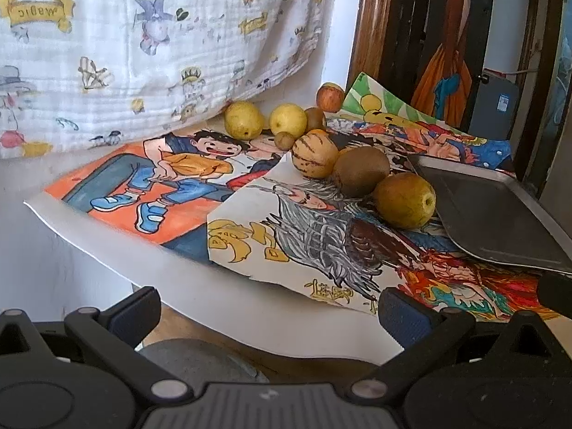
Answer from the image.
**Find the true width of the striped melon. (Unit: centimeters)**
5.0

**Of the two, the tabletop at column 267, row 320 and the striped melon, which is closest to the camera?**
tabletop

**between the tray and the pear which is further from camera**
tray

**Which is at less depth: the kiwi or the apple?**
kiwi

